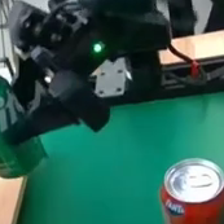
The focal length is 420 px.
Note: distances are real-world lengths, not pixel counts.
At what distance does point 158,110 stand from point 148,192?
0.16 metres

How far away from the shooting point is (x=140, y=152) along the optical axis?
2.048 feet

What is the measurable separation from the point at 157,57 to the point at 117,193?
237mm

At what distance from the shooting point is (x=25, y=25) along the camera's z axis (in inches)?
15.68

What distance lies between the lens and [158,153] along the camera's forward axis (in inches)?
24.24

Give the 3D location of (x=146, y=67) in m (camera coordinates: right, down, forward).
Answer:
(0.051, -0.068, 0.692)

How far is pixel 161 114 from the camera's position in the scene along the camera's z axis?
0.68m

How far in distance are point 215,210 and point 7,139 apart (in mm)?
215

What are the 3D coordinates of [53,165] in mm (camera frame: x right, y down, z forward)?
(-90, 81, 634)

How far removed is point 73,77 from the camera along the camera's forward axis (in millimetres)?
391

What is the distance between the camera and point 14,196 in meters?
0.54

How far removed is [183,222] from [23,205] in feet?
0.86

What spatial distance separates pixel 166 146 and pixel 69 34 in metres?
0.26

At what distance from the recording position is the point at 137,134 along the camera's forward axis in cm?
65.5

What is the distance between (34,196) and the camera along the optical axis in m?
0.59

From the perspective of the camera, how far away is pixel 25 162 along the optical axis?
460 mm

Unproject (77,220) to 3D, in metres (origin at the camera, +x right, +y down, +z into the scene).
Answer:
(-0.047, 0.143, 0.546)
